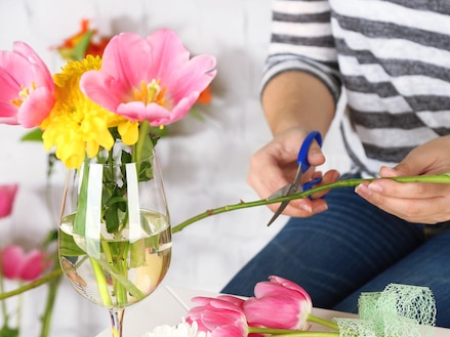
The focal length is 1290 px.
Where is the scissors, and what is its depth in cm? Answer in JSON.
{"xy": [298, 175], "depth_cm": 134.5}
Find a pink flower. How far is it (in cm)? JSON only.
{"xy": [149, 78], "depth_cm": 97.4}
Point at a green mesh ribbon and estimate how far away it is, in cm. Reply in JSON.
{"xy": [389, 326], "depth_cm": 113.4}
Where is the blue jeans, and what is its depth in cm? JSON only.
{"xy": [447, 265], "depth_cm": 142.3}
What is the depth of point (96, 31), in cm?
201.2
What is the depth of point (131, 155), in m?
1.012
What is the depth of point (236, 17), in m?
1.999
